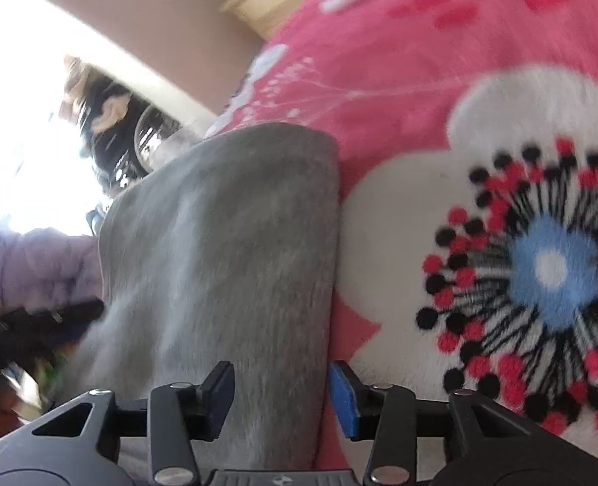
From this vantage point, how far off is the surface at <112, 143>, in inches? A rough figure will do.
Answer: about 62 inches
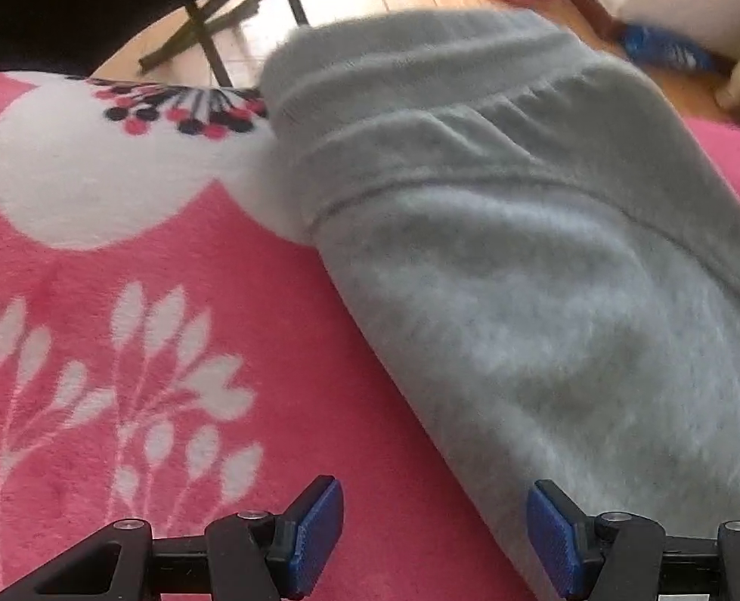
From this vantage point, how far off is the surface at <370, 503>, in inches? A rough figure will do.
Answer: about 7 inches
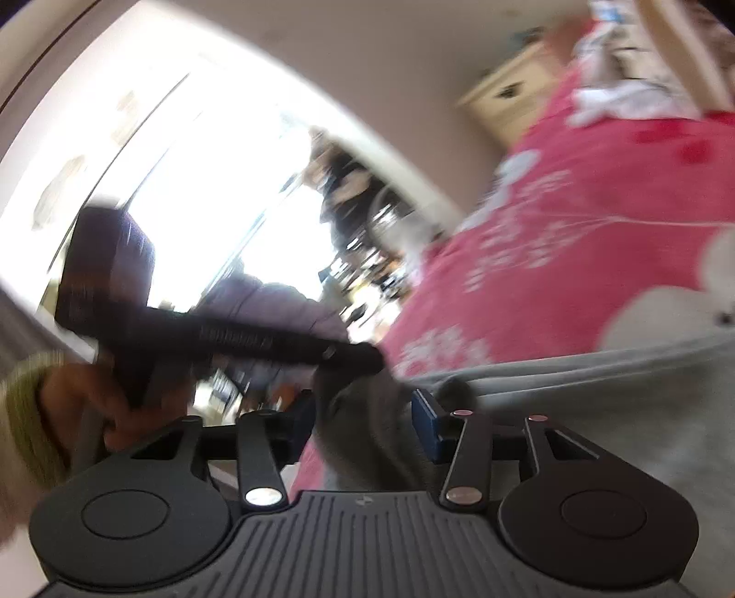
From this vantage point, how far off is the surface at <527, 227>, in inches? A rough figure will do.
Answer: about 13 inches
